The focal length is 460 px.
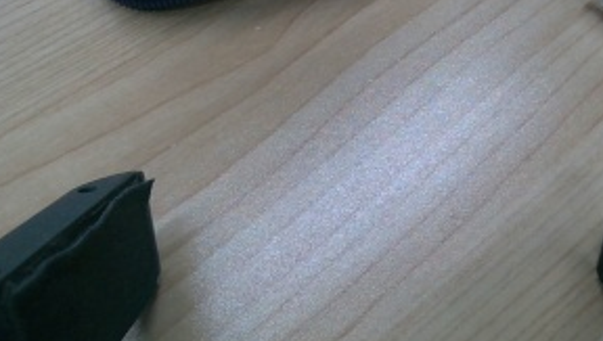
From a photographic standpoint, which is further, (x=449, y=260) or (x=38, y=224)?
(x=449, y=260)

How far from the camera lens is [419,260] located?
95 millimetres

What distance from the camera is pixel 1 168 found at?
0.113 m

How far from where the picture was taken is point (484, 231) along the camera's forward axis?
0.316 feet

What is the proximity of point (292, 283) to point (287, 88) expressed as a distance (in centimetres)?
4.9

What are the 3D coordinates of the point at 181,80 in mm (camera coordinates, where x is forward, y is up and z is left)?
(120, 23, 30)

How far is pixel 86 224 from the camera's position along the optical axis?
0.232ft

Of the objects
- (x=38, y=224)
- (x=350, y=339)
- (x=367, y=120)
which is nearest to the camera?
(x=38, y=224)

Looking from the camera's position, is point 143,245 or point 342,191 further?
point 342,191

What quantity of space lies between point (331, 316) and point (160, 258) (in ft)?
0.128

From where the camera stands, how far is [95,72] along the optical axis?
0.123m

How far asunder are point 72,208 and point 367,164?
0.061 meters

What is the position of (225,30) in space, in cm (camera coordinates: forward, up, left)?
(12.7, 3.7, 2.0)

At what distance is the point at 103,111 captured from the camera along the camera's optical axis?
11.8 centimetres

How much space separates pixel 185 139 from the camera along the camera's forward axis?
113 millimetres

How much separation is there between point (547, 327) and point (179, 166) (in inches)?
3.47

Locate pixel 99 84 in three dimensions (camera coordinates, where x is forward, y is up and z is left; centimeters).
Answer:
(12.2, 2.1, 5.0)

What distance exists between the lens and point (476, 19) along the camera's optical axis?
122 millimetres

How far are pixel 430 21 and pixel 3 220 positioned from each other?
4.50 inches

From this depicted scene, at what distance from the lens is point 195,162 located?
11.0cm

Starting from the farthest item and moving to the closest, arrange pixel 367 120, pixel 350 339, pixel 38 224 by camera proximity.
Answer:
pixel 367 120
pixel 350 339
pixel 38 224

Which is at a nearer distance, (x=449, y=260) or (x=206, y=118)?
(x=449, y=260)

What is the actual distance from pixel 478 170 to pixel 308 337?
2.11 inches
